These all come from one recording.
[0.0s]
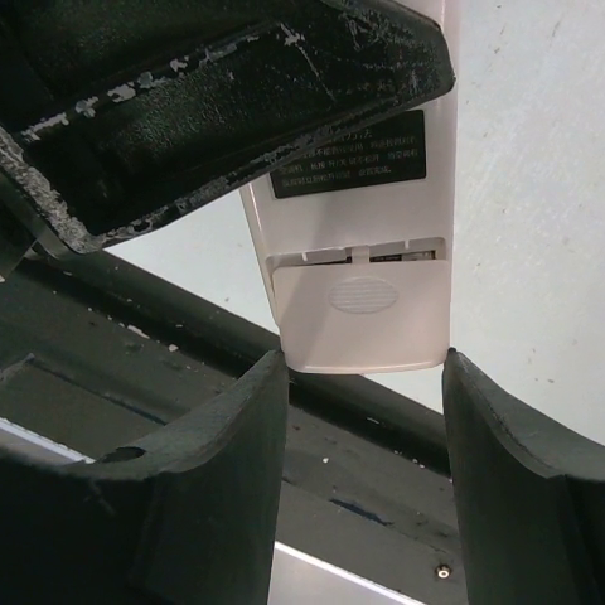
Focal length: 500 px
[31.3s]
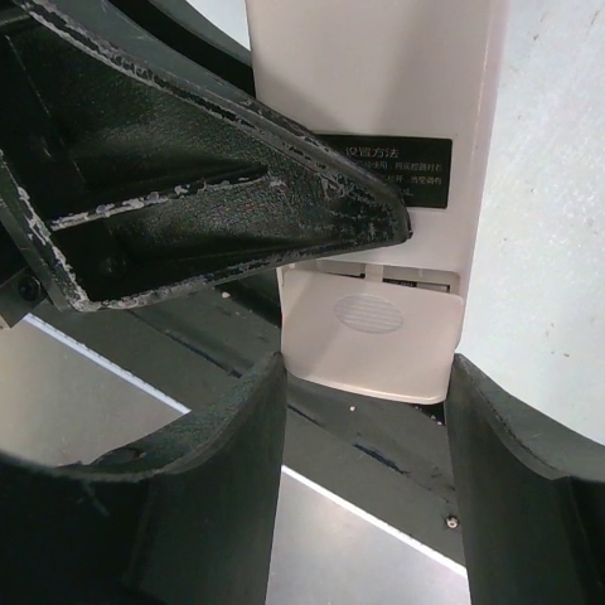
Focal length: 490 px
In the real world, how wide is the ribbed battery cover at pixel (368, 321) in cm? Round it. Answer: Maybe 3 cm.
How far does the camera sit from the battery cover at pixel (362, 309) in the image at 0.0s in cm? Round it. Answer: Depth: 14 cm.
